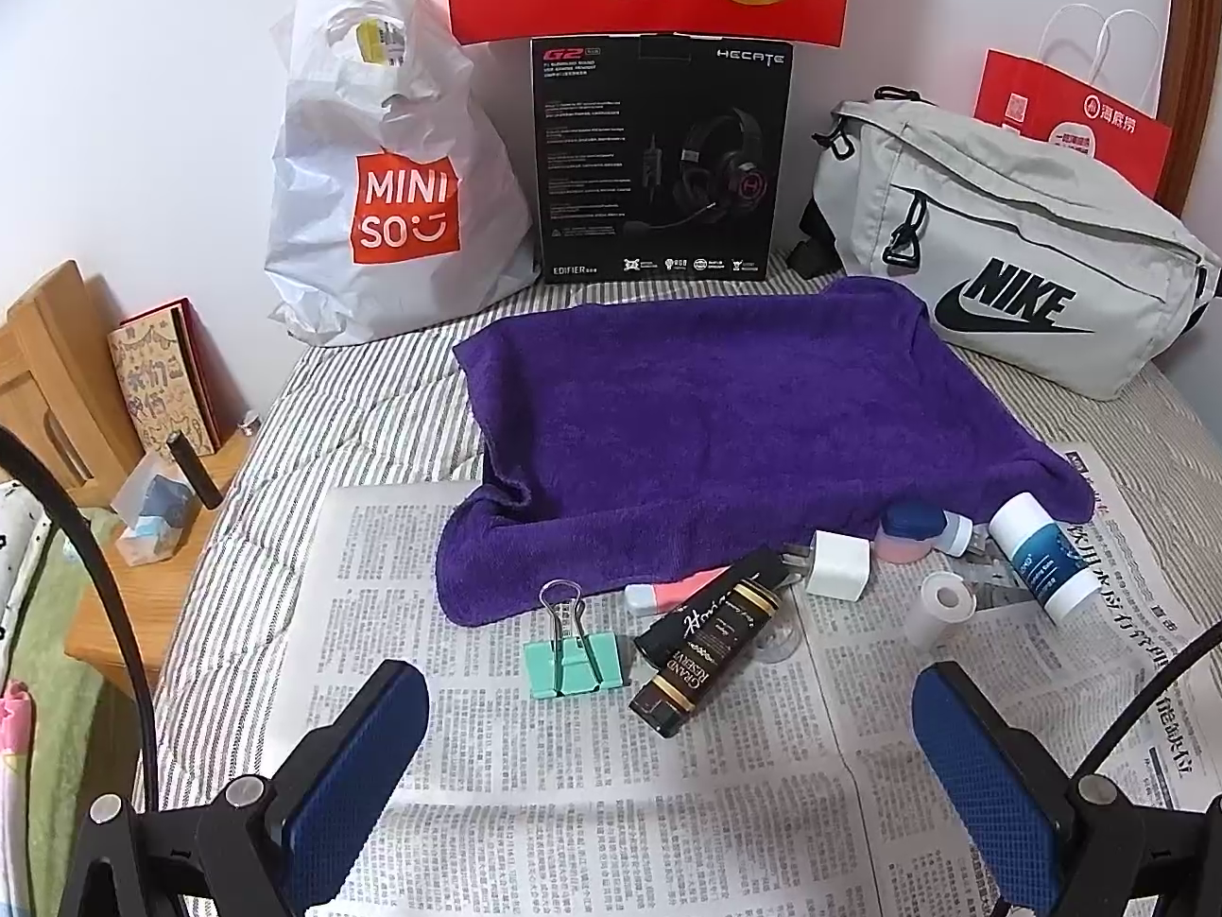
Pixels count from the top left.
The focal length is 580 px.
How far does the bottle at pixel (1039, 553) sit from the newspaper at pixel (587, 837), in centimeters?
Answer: 27.0 centimeters
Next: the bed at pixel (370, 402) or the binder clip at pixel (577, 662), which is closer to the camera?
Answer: the binder clip
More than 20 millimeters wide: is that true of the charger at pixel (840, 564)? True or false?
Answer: true
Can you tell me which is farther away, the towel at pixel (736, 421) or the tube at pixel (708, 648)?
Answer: the towel
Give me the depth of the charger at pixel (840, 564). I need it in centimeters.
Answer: 27.5 centimeters
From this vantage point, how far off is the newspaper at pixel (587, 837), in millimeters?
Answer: 199 millimeters
